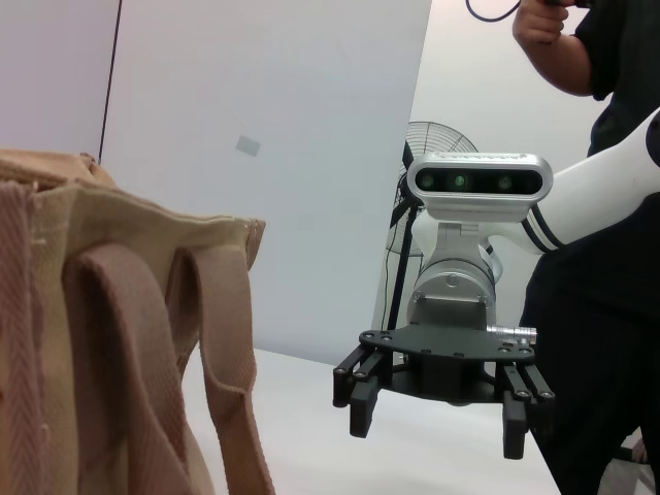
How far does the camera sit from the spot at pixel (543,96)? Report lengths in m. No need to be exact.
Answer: It's roughly 2.25 metres from the lens.
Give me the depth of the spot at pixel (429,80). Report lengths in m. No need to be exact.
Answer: Around 2.27 metres.
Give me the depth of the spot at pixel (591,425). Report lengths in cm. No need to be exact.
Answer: Close to 98 centimetres.
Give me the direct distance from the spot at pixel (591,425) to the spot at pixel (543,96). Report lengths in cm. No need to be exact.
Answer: 155 centimetres
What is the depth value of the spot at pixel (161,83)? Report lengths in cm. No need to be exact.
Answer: Looks like 85 centimetres.
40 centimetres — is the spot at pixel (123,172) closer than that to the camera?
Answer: Nope
